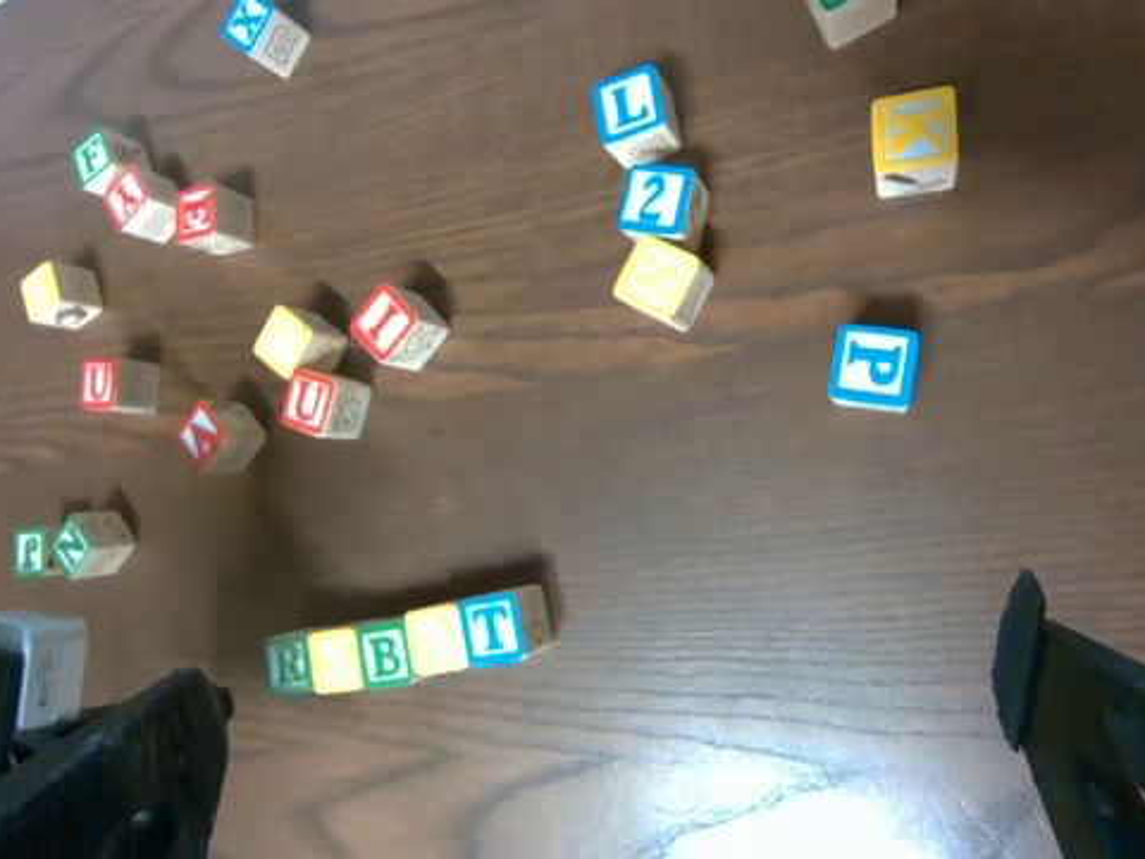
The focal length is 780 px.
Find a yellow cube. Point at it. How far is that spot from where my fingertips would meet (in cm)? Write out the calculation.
Where the fingertips would meet: pixel (590, 710), depth ≈ 9.5 cm
Yellow cube: pixel (664, 282), depth ≈ 33.1 cm
Forward = object depth - fingertip depth = 33.1 - 9.5 = 23.6 cm
Right of the fingertips ≈ 3.1 cm
Down from the fingertips ≈ -9.6 cm
Distance = √(forward² + right² + down²) = √(23.6² + 3.1² + (-9.6)²) = 25.7 cm
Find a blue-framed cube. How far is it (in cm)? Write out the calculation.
Pixel: (871, 382)
Edge pixels: (833, 362), (916, 373)
Span in the image = √((916 - 833)² + (373 - 362)²) = 84 px
Actual span ≈ 3.0 cm
Distance = focal length × actual span / span in the image = 780 × 3.0 / 84 = 27.9 cm
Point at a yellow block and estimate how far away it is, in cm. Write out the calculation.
Pixel: (437, 635)
Edge pixels: (430, 606), (441, 672)
Span in the image = √((441 - 430)² + (672 - 606)²) = 67 px
Actual span ≈ 3.1 cm
Distance = focal length × actual span / span in the image = 780 × 3.1 / 67 = 36.1 cm
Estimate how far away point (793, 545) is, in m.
0.333
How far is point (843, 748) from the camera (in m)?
0.320
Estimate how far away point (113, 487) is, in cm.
49.1
